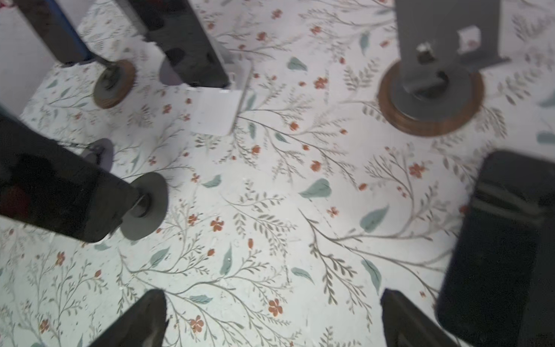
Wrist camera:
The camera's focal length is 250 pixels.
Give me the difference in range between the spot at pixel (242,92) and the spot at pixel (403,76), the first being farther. roughly 127mm
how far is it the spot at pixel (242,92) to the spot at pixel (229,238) roughly 175mm
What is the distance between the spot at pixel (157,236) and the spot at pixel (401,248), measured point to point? roughly 274mm
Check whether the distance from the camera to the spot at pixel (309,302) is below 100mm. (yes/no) no
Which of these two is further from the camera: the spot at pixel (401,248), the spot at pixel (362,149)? the spot at pixel (362,149)
